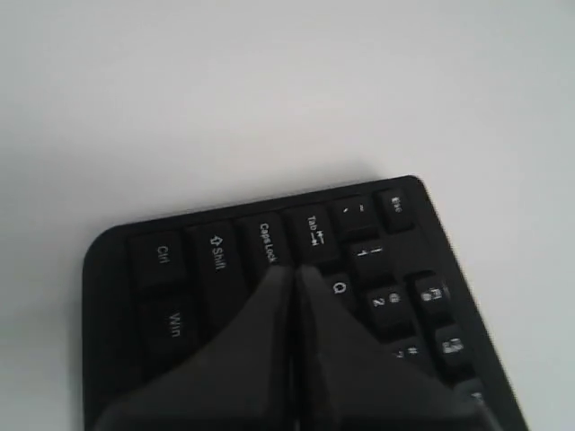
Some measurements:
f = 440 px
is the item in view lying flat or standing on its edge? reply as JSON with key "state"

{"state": "lying flat"}

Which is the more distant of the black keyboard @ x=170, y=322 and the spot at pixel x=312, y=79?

the spot at pixel x=312, y=79

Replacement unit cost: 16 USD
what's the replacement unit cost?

16 USD

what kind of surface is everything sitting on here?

It's a plain, white or light grey surface.

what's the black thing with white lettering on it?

It's a computer keyboard.

